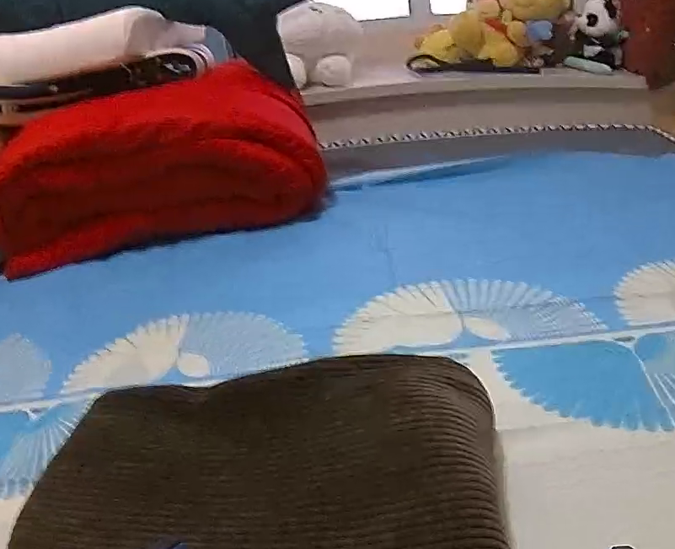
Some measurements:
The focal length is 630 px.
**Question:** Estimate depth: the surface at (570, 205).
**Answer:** approximately 942 millimetres

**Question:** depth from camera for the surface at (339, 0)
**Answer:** approximately 2199 millimetres

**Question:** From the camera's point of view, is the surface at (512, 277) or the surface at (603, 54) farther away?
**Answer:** the surface at (603, 54)

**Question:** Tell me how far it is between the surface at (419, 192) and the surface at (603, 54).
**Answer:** approximately 807 millimetres

